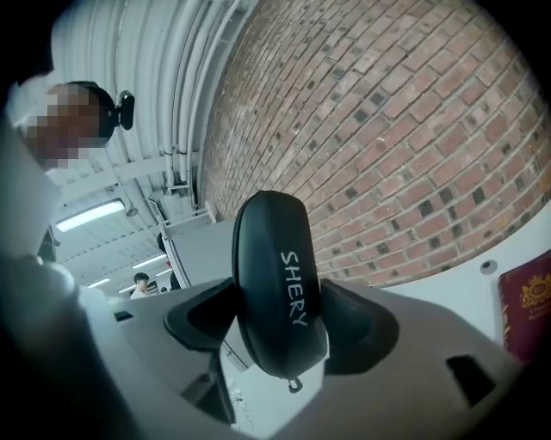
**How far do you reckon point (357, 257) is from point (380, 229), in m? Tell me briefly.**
The straight-line distance between point (357, 257) and point (380, 229) is 0.153 meters.

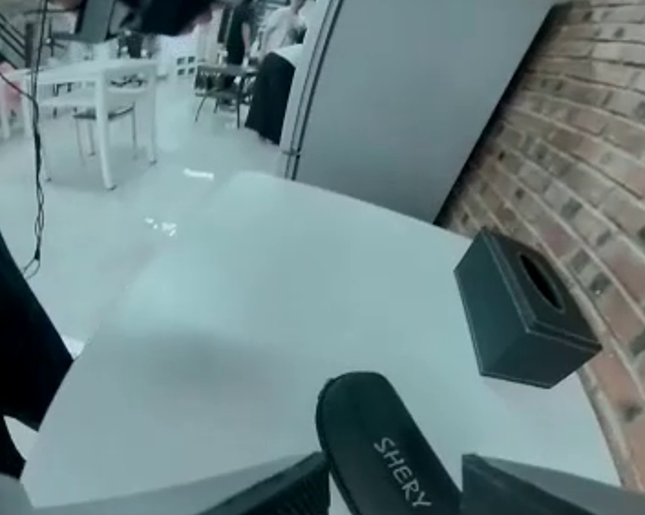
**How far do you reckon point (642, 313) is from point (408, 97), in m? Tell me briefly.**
The straight-line distance between point (642, 313) and point (408, 97) is 0.742 meters.

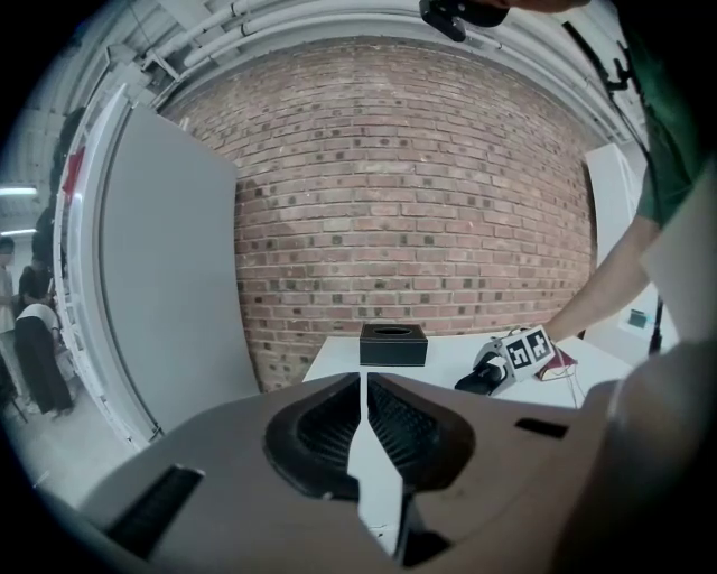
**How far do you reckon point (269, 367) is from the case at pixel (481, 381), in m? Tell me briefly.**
The straight-line distance between point (269, 367) and the case at pixel (481, 381) is 0.884 meters.

